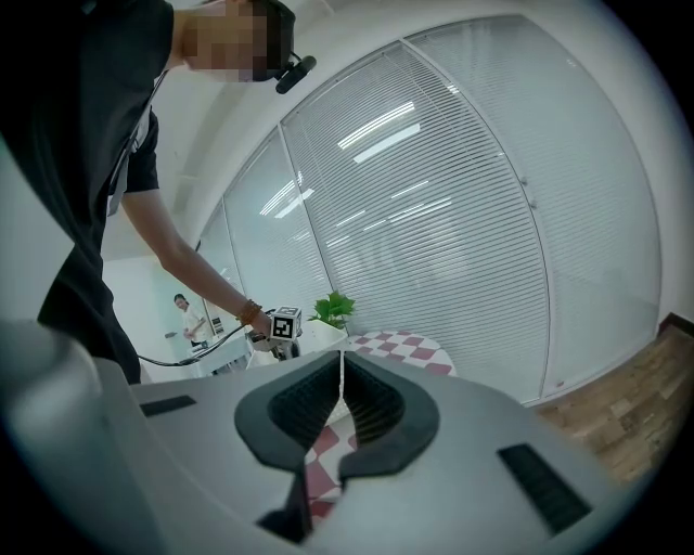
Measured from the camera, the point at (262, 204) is 1212 millimetres away.
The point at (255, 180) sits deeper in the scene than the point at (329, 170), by 354 millimetres.
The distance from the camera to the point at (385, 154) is 713 millimetres.
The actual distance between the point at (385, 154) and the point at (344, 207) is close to 354 millimetres.
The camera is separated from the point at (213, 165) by 1653 millimetres.
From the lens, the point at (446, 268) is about 674 millimetres away.
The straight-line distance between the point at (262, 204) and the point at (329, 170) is 672 millimetres.
